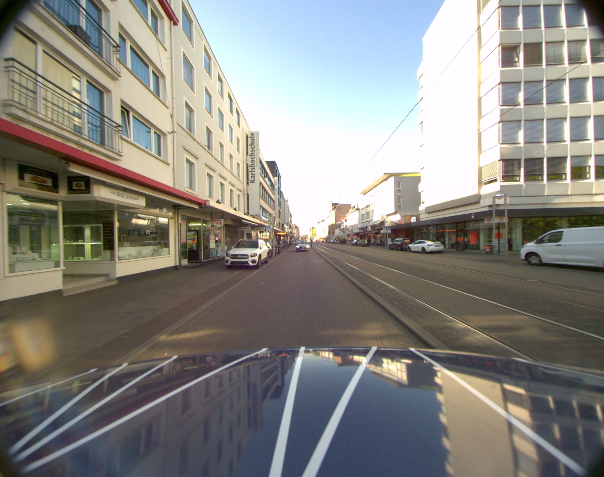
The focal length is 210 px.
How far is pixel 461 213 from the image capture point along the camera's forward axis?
22.5 m

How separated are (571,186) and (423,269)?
18.6 metres

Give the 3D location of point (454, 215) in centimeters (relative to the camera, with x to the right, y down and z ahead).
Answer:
(1682, -286, 2366)

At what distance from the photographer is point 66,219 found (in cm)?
1017

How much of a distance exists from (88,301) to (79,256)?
533 cm

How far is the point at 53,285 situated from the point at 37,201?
2207 mm

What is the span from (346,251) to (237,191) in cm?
1367

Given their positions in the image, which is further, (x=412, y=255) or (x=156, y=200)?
(x=412, y=255)

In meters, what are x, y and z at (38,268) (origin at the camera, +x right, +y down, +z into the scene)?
(-6.69, 0.69, 5.37)

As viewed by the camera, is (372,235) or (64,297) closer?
(64,297)

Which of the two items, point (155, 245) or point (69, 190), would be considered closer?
point (69, 190)

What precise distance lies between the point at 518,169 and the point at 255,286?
23773 mm

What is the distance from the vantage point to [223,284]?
825 cm

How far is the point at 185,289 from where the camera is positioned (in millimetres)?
7396

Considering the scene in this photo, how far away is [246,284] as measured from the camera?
841 cm

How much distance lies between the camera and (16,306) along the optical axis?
489 cm

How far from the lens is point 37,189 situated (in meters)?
5.15

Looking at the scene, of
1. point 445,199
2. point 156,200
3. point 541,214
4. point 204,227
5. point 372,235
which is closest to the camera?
point 156,200

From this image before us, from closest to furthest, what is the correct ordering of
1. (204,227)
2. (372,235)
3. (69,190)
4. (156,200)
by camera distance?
1. (69,190)
2. (156,200)
3. (204,227)
4. (372,235)

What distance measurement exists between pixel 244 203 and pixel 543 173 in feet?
90.3

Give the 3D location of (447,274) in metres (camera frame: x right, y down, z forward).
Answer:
(6.17, 1.42, 9.07)

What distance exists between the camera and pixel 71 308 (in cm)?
533

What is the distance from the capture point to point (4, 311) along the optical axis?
469 cm
